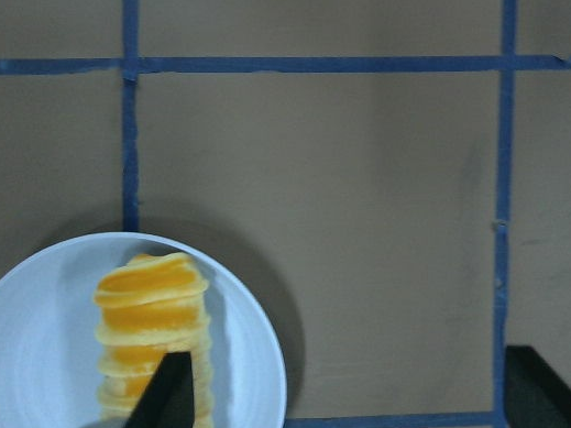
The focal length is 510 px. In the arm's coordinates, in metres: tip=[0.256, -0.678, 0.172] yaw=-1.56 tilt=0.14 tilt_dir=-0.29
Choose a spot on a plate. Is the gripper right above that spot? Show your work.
Plate: at (26, 377)
Spot straight below the gripper: (315, 268)
Offset right in the image ≈ -0.188 m
Offset up in the image ≈ -0.066 m
Image right, in the arm's axes = (cos(yaw), sin(yaw)) = (cos(-1.56), sin(-1.56)) = (0.011, -1.000)
Image up, in the arm's axes = (-sin(yaw), cos(yaw)) = (1.000, 0.011)
Move = offset right · image right + offset up · image up = -0.188 · (0.011, -1.000) + (-0.066) · (1.000, 0.011) = (-0.068, 0.187) m
New position = tip + move = (0.256, -0.678) + (-0.068, 0.187) = (0.188, -0.491) m
Length of the move = √((-0.068)² + 0.187²) = 0.199 m
Lined up (within 0.02 m)? 0.199 ≥ 0.02, so no
